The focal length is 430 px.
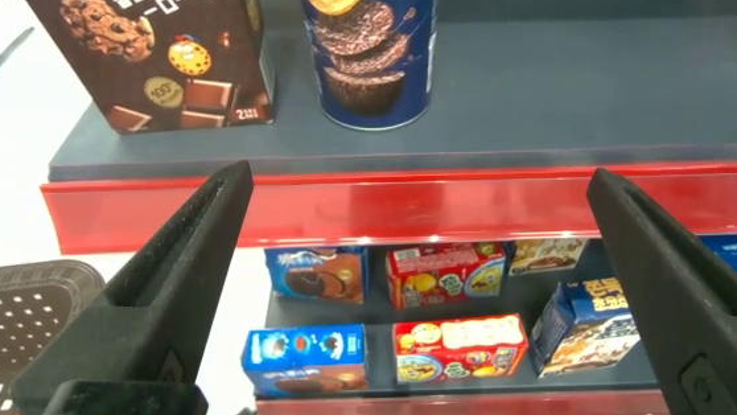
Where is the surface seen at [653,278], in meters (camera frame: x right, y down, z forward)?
(0.063, 0.016, 0.091)

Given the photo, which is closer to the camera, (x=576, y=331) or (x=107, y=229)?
(x=107, y=229)

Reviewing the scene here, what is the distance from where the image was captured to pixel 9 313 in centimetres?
23.3

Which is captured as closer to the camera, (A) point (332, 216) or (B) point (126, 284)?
(B) point (126, 284)

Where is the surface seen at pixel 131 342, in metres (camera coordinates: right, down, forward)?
(-0.039, 0.022, 0.072)

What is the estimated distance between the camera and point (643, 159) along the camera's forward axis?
0.624 feet

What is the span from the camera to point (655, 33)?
0.249 meters

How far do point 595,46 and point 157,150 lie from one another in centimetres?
24.2

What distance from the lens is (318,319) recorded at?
1.749ft

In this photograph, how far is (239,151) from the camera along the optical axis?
0.197 m

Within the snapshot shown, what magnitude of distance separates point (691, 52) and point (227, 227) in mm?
272

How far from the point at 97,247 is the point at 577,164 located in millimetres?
228

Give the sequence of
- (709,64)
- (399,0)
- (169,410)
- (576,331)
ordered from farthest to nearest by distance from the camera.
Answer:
1. (576,331)
2. (709,64)
3. (399,0)
4. (169,410)

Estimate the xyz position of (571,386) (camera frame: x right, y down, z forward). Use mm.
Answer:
(230, 203, 476)

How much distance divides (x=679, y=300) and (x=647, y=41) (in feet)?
0.737

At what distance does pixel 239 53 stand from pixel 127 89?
53 millimetres

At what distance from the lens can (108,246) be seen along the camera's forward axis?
0.680 ft

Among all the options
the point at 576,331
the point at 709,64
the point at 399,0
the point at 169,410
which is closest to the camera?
the point at 169,410

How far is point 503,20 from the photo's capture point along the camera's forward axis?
265 mm

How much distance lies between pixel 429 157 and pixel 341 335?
30.1 cm

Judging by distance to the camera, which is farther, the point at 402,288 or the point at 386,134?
the point at 402,288

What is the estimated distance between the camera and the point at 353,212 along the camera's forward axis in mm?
198

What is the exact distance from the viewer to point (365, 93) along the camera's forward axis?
18.6cm
